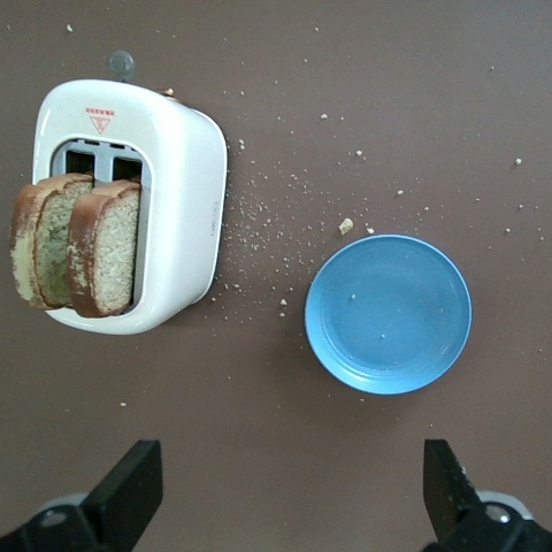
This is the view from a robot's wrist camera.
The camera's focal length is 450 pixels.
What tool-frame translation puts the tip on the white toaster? Left by 0.160 meters, up by 0.168 meters and forward by 0.219 meters.
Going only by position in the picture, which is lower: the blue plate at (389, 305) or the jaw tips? The jaw tips.
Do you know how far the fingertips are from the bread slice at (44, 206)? 0.278 meters.
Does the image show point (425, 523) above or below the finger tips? Below.
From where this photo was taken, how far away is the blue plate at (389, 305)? 0.548 meters.
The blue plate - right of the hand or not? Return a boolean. True
